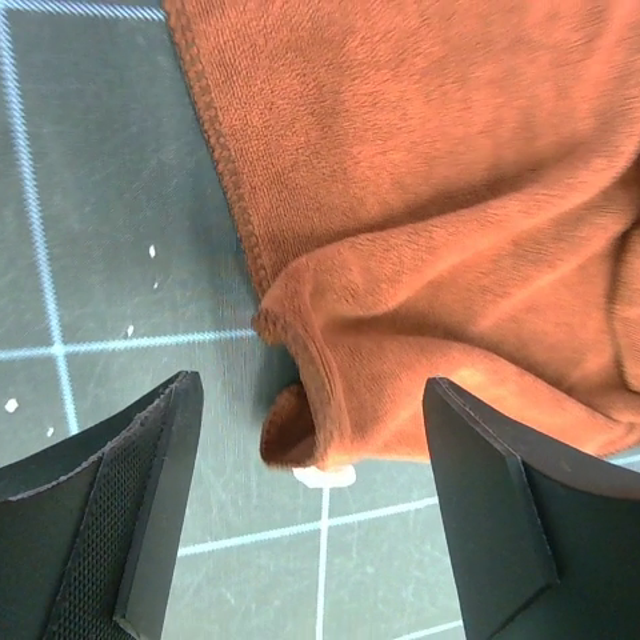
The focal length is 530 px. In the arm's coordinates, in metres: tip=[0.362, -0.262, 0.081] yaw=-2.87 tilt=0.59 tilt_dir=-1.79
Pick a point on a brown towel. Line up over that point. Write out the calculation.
Brown towel: pixel (472, 186)
Spot straight below the gripper: (279, 337)
Error right in the image: about 0.085 m
Error up in the image: about 0.047 m
Image right, in the arm's axes = (cos(yaw), sin(yaw)) = (cos(-2.87), sin(-2.87)) = (-0.963, -0.268)
Image up, in the arm's axes = (-sin(yaw), cos(yaw)) = (0.268, -0.963)
Move = error right * image right + error up * image up = 0.085 * (-0.963, -0.268) + 0.047 * (0.268, -0.963) = (-0.069, -0.068) m
Target = tip + move = (0.362, -0.262) + (-0.069, -0.068) = (0.293, -0.330) m
Distance to move = sqrt((-0.069)^2 + (-0.068)^2) = 0.097 m
Lined up already (within 0.02 m)? 0.097 >= 0.02, so no
